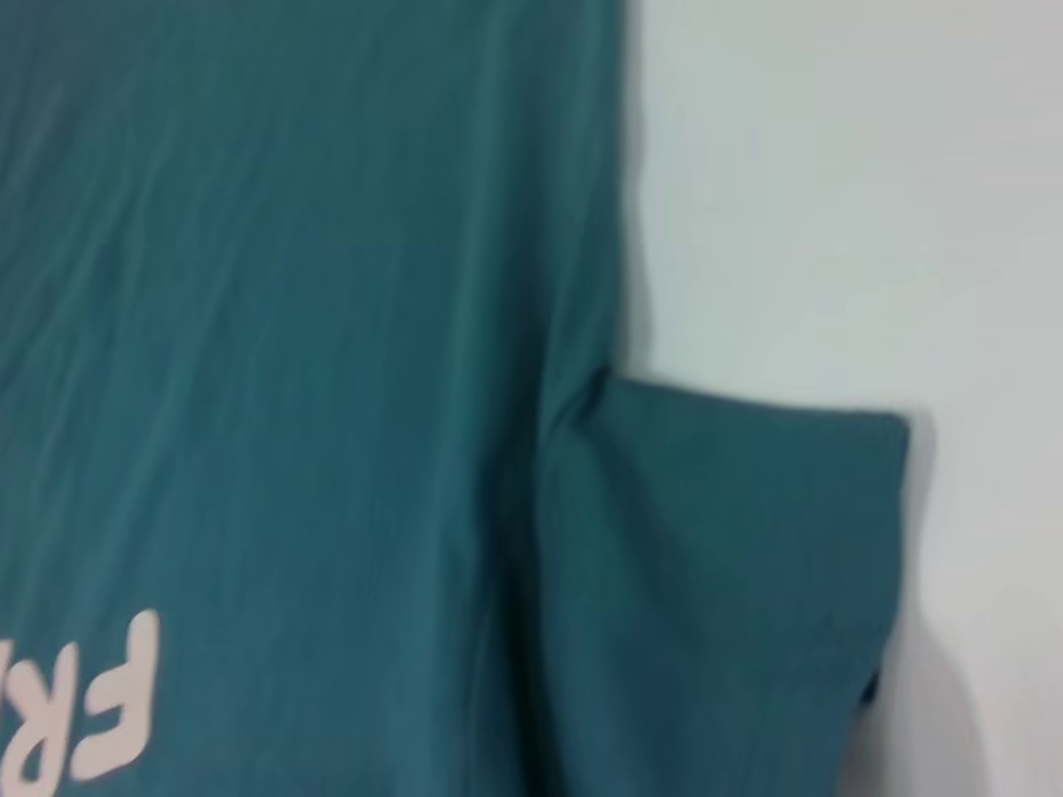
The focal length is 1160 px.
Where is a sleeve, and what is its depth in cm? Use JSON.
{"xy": [710, 557], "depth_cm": 27.3}
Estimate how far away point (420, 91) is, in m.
0.414
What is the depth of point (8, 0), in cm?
66.6
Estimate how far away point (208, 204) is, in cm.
46.1
